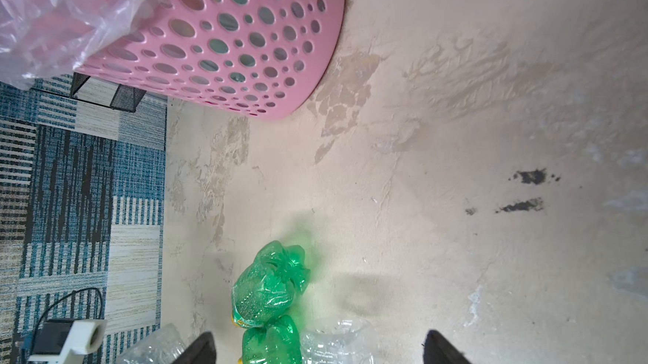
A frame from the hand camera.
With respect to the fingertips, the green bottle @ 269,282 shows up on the left side of the frame.
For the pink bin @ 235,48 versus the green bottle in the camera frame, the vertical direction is up.
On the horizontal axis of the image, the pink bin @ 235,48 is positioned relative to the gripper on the left.
